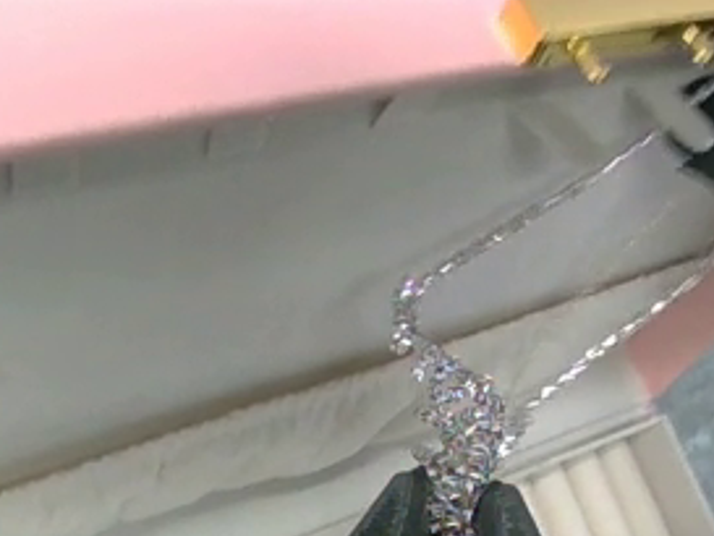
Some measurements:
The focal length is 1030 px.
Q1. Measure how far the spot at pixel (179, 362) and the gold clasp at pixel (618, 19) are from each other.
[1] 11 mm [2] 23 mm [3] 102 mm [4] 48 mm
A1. [3] 102 mm

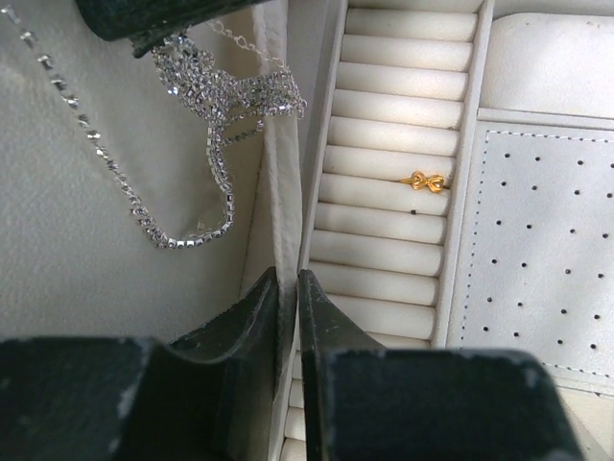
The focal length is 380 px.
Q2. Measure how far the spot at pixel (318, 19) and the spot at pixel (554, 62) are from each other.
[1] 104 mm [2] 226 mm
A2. [1] 104 mm

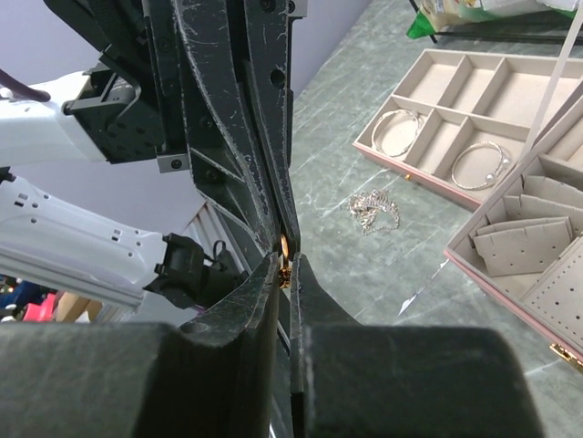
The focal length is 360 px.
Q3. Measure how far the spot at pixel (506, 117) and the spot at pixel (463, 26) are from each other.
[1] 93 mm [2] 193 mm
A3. [2] 193 mm

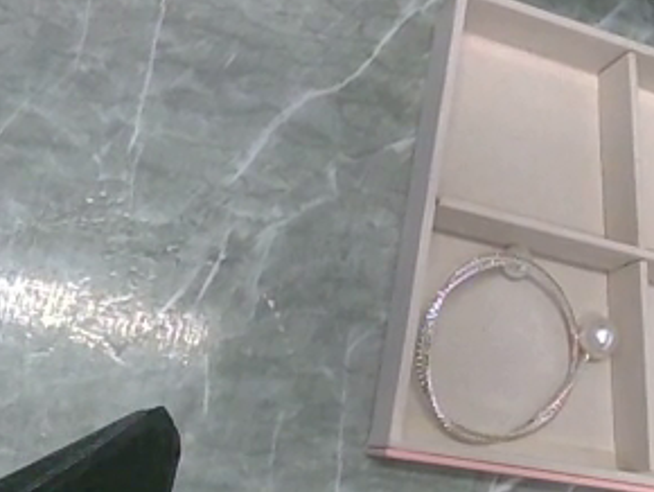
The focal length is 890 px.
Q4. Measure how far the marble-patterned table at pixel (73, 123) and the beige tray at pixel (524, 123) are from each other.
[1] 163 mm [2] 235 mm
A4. [1] 163 mm

